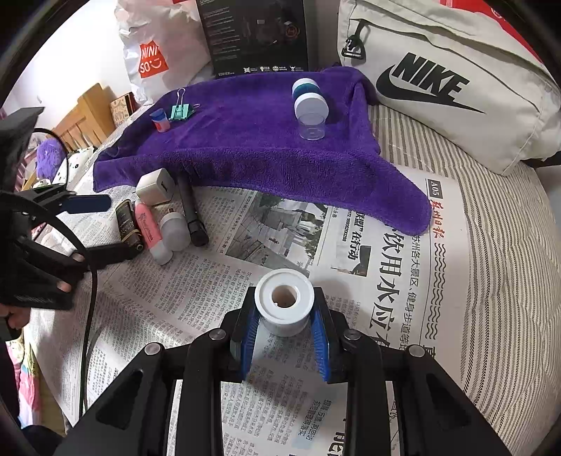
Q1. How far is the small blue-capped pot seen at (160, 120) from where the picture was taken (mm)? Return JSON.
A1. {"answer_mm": 240}

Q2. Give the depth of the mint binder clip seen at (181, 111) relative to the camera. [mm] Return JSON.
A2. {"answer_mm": 261}

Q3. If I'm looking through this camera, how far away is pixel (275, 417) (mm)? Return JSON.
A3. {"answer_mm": 89}

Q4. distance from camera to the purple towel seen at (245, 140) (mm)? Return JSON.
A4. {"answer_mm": 210}

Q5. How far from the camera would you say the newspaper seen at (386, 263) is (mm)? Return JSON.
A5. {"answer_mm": 131}

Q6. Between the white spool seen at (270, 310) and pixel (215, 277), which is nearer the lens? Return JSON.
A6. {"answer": "white spool seen at (270, 310)"}

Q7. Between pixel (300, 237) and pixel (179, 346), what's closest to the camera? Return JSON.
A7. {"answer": "pixel (179, 346)"}

